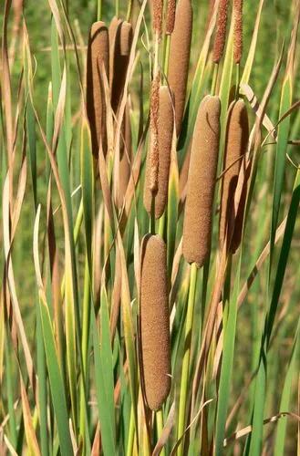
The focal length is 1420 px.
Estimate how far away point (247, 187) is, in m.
1.301
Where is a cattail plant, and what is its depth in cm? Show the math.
Pixel: (199, 221)
Edges: (180, 453), (210, 98)
Span in the image = √((210 − 180)² + (453 − 98)²) = 356 px
Actual span ≈ 31.0 cm
Depth = focal length × actual span / span in the image = 1420 × 31.0 / 356 = 123.7 cm
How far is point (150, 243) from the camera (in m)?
1.213
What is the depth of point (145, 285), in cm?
122.1
